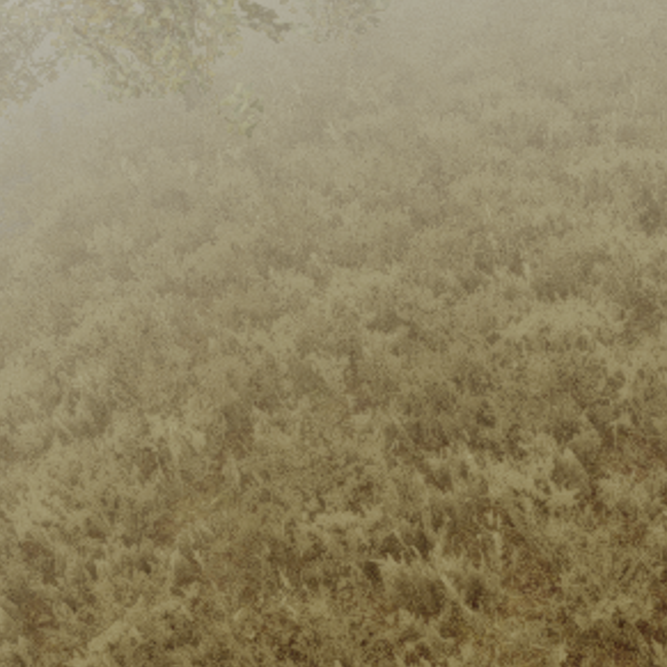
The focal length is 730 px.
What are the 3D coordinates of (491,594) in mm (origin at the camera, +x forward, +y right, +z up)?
(4707, 827, -1381)

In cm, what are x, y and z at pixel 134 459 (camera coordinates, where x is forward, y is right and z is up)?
(622, -167, -100)

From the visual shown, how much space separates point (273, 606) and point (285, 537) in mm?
561

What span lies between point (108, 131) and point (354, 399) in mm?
7767

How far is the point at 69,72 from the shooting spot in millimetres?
17566

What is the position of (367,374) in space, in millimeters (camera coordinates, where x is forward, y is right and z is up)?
(5942, 225, -262)

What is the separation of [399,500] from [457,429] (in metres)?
0.80

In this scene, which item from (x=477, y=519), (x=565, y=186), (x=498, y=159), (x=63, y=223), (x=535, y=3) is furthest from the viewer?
(x=535, y=3)

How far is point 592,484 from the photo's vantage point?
531 cm

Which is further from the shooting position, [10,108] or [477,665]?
[10,108]

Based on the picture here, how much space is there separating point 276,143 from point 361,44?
4.29 metres

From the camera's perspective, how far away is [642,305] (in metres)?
6.59

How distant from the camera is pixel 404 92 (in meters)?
10.7

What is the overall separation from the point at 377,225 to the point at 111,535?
3770mm

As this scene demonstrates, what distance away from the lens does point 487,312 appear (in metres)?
6.29

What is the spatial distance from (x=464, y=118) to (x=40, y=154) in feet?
23.0

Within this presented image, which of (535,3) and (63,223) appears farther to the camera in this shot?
(535,3)

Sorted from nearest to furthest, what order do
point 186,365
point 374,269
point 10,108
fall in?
point 186,365 → point 374,269 → point 10,108

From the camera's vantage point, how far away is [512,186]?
310 inches

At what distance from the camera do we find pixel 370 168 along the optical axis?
8.67m

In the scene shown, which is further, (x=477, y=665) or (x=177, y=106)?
(x=177, y=106)

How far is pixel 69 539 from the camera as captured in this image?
577cm

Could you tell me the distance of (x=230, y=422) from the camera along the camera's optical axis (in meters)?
6.32
